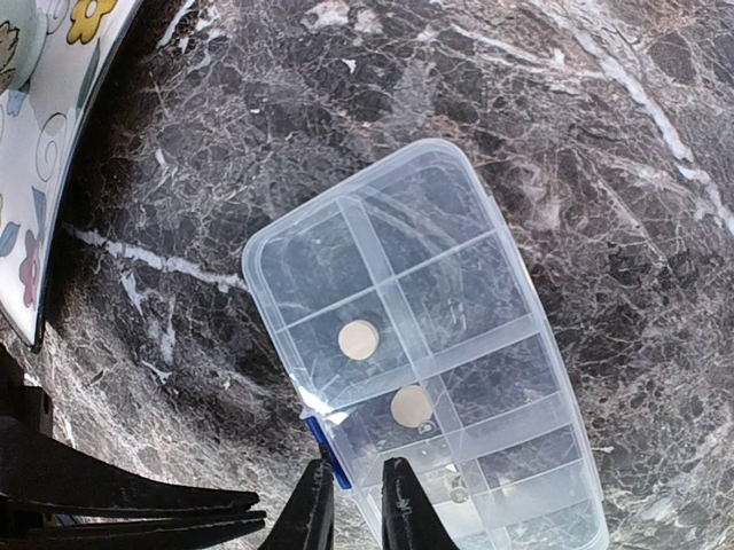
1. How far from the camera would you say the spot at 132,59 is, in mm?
Somewhere near 139 millimetres.
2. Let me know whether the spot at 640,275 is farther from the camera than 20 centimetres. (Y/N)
N.
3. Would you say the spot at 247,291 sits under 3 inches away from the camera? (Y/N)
N.
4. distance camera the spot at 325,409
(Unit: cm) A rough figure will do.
Close to 12 centimetres.
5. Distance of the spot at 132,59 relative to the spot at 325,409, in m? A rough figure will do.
Estimated: 0.17 metres.
